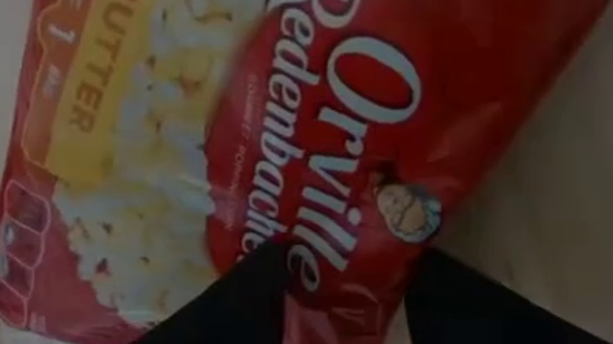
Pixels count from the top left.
Operator: Find the gripper-frame vertical offset from the pointing axis to the red popcorn bag located at (243, 101).
Robot: up: 3.7cm
Operator: Before grasping the red popcorn bag located at (243, 101), does the gripper need to go left? Return a boolean.
Robot: true
